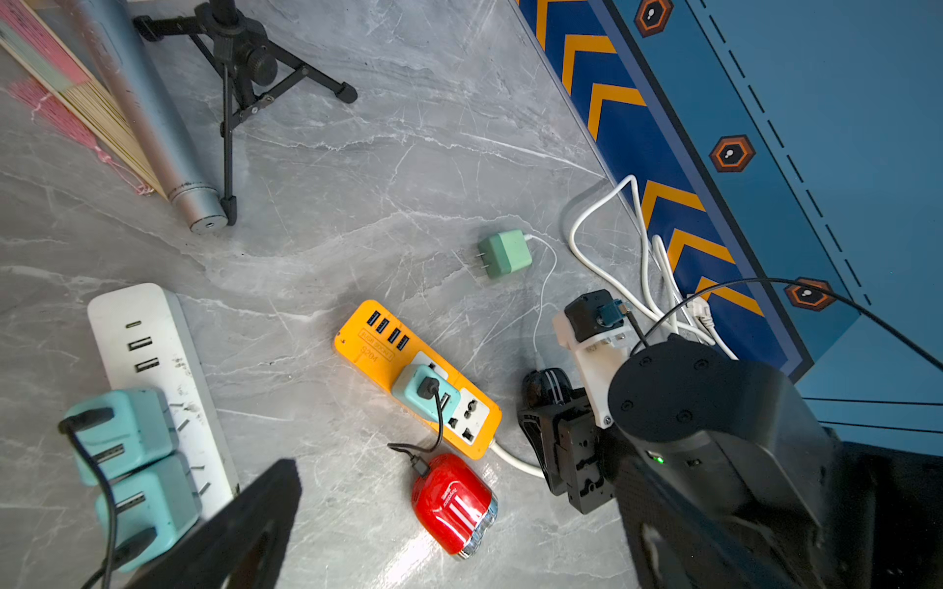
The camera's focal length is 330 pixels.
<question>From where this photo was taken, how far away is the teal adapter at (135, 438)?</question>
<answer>0.173 meters from the camera.</answer>
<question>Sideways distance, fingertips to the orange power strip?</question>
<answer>It's 0.071 meters left.</answer>
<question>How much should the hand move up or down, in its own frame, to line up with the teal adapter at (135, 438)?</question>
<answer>It's 0.056 meters down.</answer>
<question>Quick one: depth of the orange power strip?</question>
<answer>It's about 0.272 meters away.</answer>
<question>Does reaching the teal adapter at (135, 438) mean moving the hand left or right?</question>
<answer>I'd say left.</answer>
